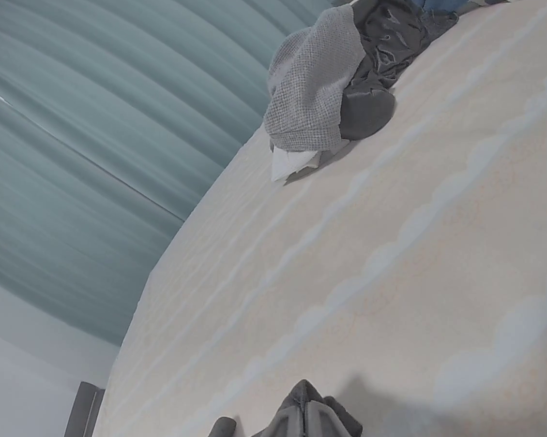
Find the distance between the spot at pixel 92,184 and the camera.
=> Somewhere near 1442 mm.
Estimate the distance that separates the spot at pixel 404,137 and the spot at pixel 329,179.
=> Close to 80 mm.
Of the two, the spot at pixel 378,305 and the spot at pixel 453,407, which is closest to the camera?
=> That would be the spot at pixel 453,407.
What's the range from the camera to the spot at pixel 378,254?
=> It's 135 mm away.
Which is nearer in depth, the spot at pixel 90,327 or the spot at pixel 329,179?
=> The spot at pixel 329,179 sits closer.
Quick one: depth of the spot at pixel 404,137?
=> Approximately 187 mm.
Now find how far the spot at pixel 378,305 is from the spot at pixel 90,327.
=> 2695 mm or so.
